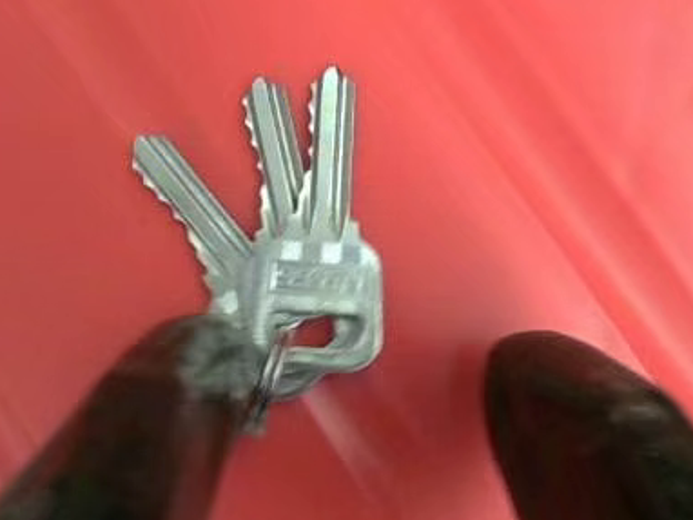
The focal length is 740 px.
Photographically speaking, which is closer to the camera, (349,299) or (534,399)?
(534,399)

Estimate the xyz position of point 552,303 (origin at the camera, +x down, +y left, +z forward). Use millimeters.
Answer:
(7, -31, 113)

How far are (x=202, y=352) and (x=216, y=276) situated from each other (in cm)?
2.2

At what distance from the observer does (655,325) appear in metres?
0.114

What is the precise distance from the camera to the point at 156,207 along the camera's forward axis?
11.1 centimetres

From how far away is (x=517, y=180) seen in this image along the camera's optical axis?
11.7 cm

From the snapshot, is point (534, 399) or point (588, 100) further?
point (588, 100)

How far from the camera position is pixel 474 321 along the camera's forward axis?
0.366 feet

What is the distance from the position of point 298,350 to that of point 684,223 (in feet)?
0.210

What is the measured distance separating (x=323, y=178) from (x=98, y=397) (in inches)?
2.08

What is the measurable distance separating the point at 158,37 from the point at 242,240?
0.122 feet

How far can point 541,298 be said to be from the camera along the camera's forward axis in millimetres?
113

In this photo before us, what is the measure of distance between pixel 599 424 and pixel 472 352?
3.9 cm

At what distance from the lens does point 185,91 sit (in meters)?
0.116

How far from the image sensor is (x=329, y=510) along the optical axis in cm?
10.3

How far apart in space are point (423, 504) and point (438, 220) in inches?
1.69

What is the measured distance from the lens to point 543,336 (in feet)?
0.332

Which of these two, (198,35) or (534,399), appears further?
(198,35)

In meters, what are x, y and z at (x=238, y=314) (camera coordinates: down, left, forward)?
(0.008, 0.016, 0.104)

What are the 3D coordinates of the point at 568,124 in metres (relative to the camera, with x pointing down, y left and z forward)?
(-0.021, -0.035, 0.119)

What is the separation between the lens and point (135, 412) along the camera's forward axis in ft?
0.227
